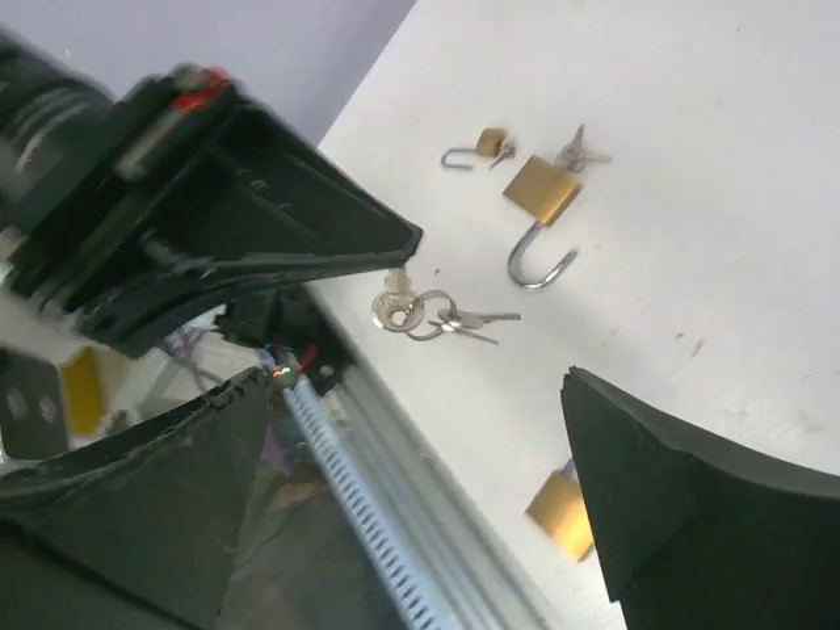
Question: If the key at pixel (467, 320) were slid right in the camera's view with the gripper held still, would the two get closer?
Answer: No.

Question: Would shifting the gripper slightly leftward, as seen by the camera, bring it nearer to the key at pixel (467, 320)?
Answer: No.

